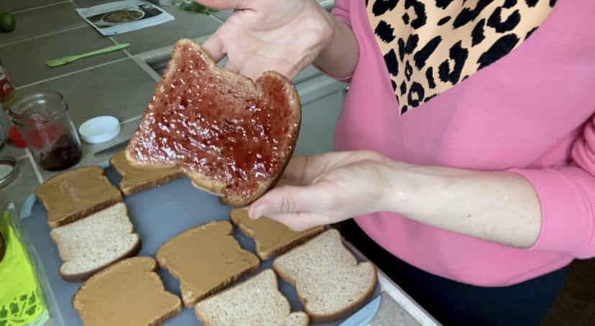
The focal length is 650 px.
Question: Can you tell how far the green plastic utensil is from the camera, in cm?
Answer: 110.1

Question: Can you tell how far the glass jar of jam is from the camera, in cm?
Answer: 83.7

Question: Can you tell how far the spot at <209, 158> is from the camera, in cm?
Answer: 68.5

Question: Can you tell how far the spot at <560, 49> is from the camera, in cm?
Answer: 57.9

